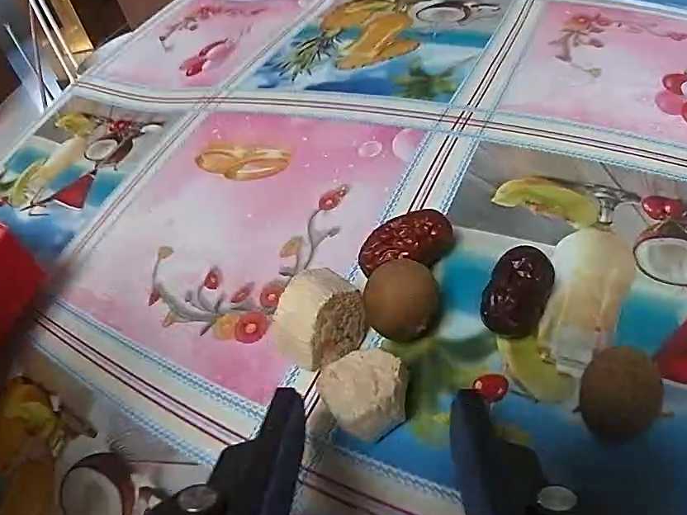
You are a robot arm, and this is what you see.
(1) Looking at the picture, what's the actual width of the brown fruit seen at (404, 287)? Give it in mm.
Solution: 20 millimetres
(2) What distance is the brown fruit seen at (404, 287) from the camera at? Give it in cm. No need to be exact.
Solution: 14 centimetres
